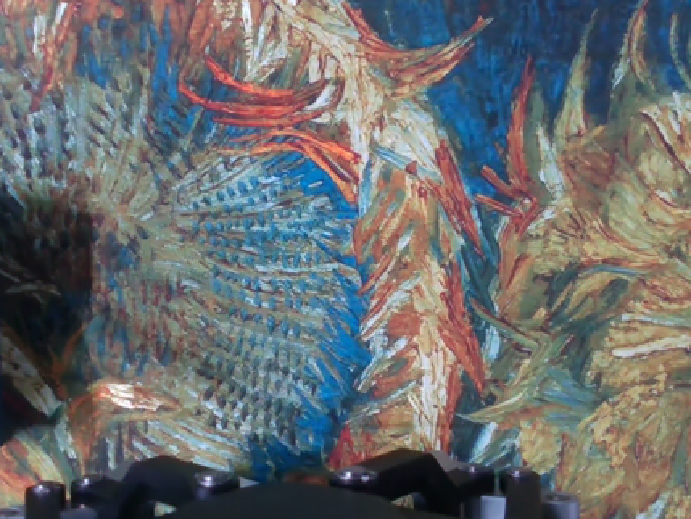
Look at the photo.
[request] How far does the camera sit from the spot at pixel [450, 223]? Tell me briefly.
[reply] Somewhere near 43.2 cm.
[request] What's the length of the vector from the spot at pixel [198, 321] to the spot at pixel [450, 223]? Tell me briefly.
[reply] It comes to 15.8 cm.
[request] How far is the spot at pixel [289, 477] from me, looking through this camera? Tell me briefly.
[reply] The camera is 42.4 cm from the spot at pixel [289, 477].
